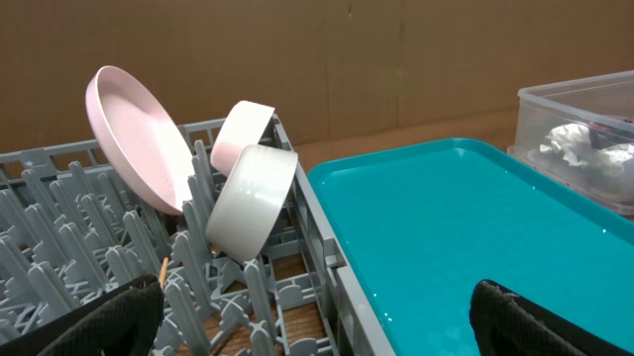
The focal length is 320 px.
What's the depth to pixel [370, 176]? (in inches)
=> 19.3 inches
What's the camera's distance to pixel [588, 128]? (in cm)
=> 37.4 centimetres
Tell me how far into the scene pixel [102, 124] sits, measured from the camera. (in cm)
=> 27.7 centimetres
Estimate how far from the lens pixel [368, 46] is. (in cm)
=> 57.0 centimetres
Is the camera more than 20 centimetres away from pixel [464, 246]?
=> Yes
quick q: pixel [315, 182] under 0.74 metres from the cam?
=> Yes
